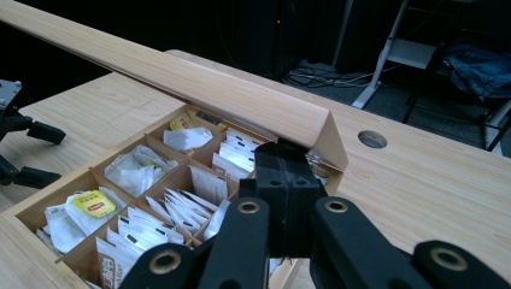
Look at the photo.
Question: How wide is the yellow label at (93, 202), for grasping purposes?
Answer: About 0.022 m, judging by the image.

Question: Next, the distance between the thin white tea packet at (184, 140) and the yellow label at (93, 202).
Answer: Roughly 0.119 m in a straight line.

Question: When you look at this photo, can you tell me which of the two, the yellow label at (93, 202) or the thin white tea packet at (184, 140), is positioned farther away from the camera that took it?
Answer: The thin white tea packet lies farther out.

